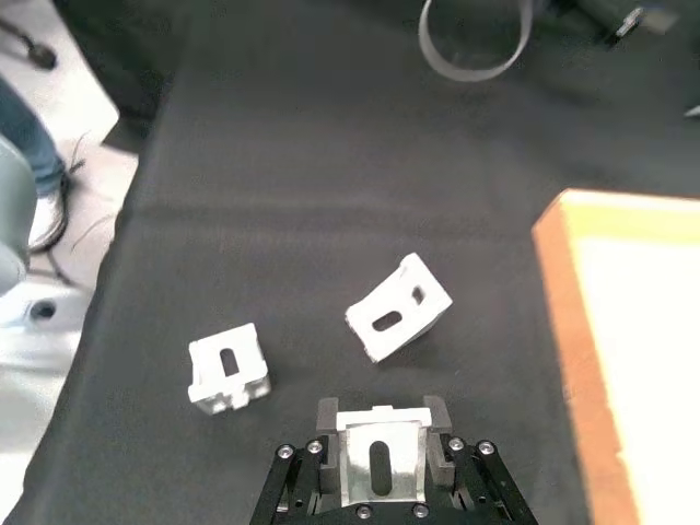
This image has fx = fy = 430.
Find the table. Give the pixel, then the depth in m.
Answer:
(x=273, y=164), 0.30 m
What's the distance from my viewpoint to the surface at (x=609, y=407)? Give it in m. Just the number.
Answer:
0.21
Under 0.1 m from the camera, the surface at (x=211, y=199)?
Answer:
No
